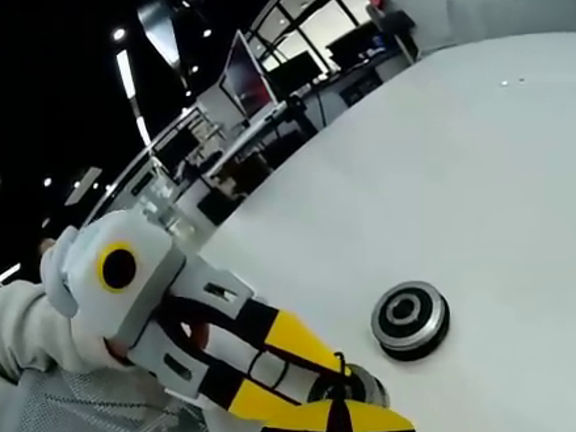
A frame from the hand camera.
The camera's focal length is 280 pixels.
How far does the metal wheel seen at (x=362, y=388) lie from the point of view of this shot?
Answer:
The metal wheel seen at (x=362, y=388) sits about 11.0 centimeters away.
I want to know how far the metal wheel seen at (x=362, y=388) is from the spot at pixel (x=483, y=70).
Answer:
Just about 58.8 centimeters.
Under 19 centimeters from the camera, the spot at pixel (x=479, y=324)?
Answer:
yep
